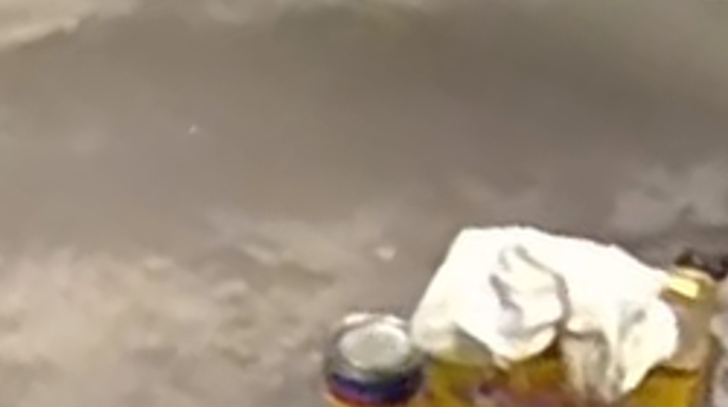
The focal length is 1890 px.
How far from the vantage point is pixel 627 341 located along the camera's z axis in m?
1.120

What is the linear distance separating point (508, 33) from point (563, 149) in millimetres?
192

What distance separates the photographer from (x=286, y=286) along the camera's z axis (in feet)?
5.620

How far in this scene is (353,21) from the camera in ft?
6.837

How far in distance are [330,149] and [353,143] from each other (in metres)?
0.031

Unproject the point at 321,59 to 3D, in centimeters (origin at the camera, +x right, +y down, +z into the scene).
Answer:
(-4.6, -15.6, 204.7)

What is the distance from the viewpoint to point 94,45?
6.735 feet

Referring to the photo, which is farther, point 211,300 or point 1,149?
point 1,149

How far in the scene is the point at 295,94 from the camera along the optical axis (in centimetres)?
203.1

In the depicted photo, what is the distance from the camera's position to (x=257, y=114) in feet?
6.618

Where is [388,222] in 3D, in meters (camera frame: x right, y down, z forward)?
(0.025, 0.019, 1.900)

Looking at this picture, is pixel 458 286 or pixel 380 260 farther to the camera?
pixel 380 260

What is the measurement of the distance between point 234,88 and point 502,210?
1.114 feet

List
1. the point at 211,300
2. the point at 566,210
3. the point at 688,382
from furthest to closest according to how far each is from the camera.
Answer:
the point at 566,210 → the point at 211,300 → the point at 688,382

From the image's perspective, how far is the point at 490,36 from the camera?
2068mm

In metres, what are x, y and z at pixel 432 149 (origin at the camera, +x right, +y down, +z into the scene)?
(0.069, -0.055, 1.927)

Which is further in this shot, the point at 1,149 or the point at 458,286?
the point at 1,149

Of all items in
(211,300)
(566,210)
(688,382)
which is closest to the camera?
(688,382)

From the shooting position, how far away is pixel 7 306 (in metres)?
1.603

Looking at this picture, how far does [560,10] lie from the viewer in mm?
2155

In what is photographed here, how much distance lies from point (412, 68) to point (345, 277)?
0.344 meters

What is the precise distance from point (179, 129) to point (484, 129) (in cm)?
31.4

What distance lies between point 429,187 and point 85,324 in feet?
1.546
